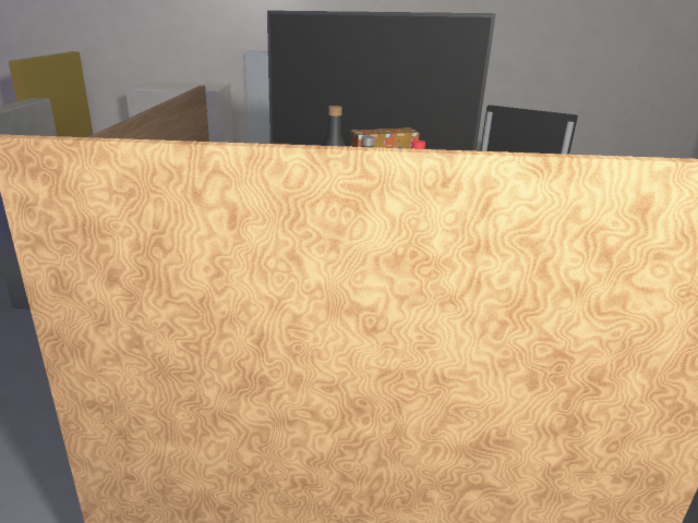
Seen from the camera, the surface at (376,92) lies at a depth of 1.52m.
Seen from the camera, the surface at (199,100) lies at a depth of 1.93m.
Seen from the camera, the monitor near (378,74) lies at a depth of 1.50m.
